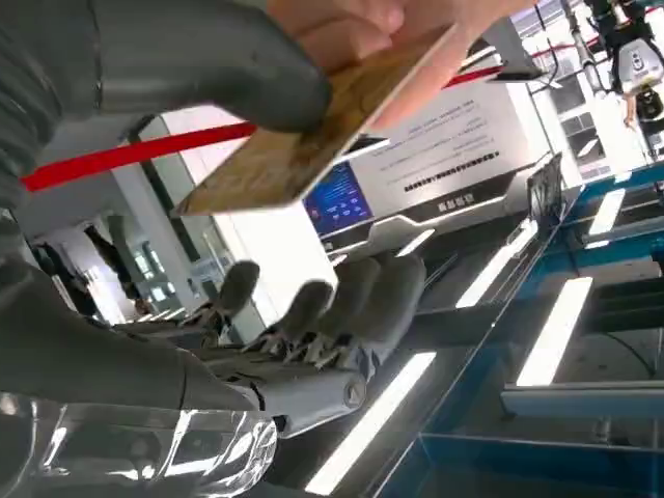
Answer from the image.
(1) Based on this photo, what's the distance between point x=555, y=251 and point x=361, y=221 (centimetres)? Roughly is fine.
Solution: My estimate is 301 cm.
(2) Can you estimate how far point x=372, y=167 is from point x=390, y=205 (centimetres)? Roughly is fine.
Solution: About 65 cm, straight-line.
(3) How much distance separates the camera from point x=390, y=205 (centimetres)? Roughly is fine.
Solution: 694 cm.
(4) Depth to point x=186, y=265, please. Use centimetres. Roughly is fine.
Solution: 370 cm, roughly.
